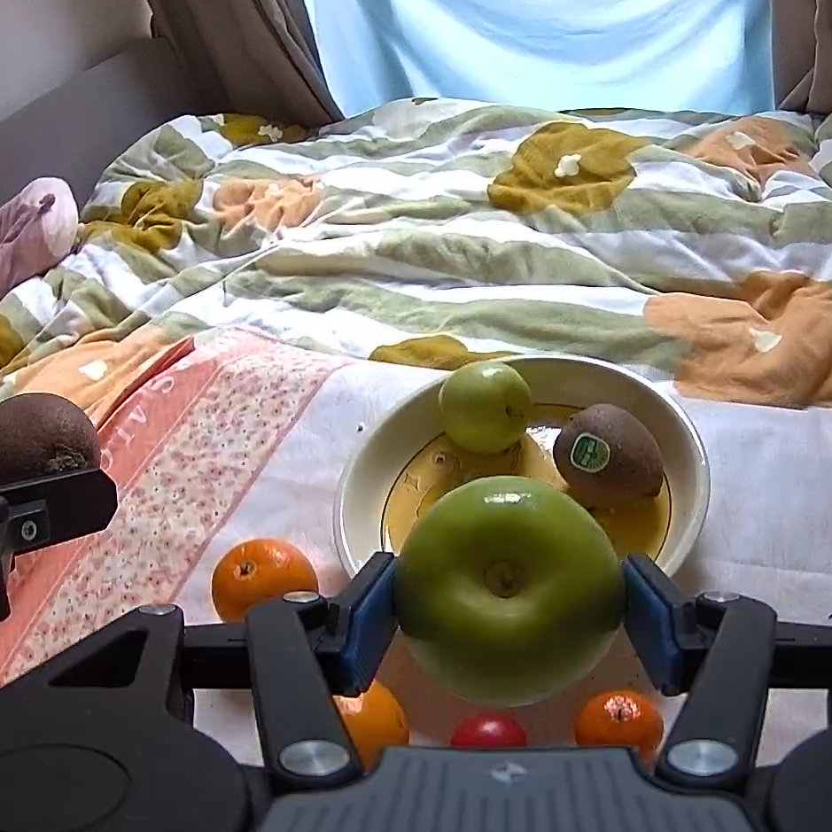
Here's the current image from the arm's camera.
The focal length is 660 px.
Input: For the log: distance between the cream bowl located at (683,476) and the stickered kiwi located at (606,454)?
a) 4.5 centimeters
b) 9.6 centimeters
Output: a
Input: What's the straight distance from the big green apple located at (508,588) over to the small green apple located at (484,406)?
a) 6.9 centimeters
b) 16.5 centimeters
c) 25.4 centimeters
d) 10.7 centimeters
Output: c
Input: Estimate the distance from the camera to the cream bowl located at (683,476).
a) 20.6 centimeters
b) 33.9 centimeters
Output: b
Input: what depth is the small green apple located at (484,406) at
a) 123.7 centimeters
b) 37.2 centimeters
c) 225.6 centimeters
d) 67.8 centimeters
Output: b
Input: Hey, how wide's the small green apple located at (484,406)?
a) 2.8 centimeters
b) 5.5 centimeters
Output: b
Input: How far away from the viewer does the stickered kiwi located at (606,454) sit?
a) 33.3 centimeters
b) 58.4 centimeters
Output: a
Input: Quick one: depth of the big green apple located at (508,588)?
a) 18.1 centimeters
b) 12.1 centimeters
Output: b
